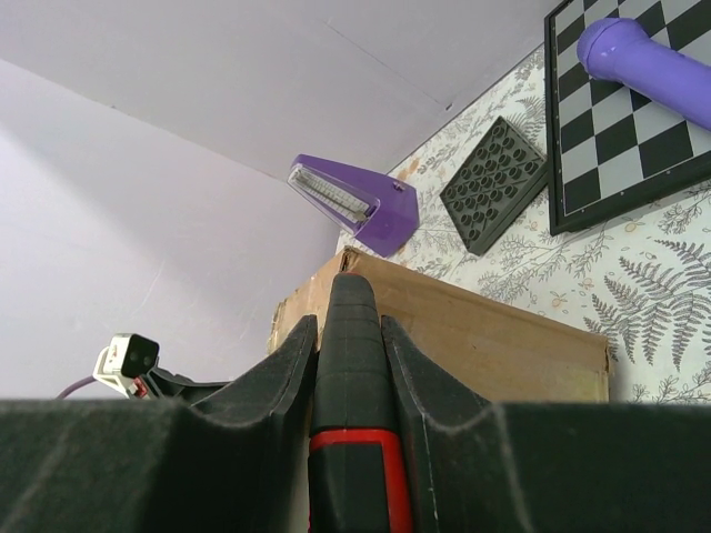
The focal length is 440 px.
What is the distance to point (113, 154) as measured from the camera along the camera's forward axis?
834 millimetres

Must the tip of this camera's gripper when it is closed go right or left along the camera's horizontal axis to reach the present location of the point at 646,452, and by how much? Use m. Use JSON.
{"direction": "right", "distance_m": 0.023}

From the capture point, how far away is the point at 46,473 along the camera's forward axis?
31mm

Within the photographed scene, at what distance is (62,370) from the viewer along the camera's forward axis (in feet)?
2.289

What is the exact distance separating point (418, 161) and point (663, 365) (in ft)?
1.749

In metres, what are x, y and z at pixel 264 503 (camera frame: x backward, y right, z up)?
(-0.063, -0.013, -0.034)

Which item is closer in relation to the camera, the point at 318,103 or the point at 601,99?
the point at 601,99

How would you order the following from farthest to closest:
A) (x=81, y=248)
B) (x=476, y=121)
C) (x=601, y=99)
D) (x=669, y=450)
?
(x=81, y=248), (x=476, y=121), (x=601, y=99), (x=669, y=450)

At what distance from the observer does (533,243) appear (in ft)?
1.475

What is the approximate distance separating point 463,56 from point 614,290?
432 millimetres

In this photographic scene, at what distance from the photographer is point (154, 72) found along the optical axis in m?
0.766

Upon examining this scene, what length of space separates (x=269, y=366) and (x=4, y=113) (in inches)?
37.22

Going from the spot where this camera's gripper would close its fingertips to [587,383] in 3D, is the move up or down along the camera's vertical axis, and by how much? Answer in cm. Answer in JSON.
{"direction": "down", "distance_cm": 5.6}

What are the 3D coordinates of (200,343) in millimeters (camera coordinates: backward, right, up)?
(-814, -290, -135)

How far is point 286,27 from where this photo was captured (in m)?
0.640

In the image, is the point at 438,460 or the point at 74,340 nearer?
the point at 438,460

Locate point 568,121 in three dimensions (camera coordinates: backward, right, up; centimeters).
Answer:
(-43.5, 21.3, 15.1)

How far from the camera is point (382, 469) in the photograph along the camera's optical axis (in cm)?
8.0

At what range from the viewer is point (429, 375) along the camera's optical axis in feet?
0.308

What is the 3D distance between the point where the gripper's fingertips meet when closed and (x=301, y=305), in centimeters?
18.4

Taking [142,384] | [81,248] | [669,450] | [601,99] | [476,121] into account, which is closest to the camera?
[669,450]

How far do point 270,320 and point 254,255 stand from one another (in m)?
0.140

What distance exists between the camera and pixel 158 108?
84.6 centimetres

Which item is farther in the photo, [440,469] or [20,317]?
[20,317]

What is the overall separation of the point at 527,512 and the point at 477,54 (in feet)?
2.275

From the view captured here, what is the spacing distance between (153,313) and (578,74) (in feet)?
2.434

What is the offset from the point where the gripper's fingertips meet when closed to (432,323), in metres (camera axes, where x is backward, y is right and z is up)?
(-0.104, 0.046, -0.011)
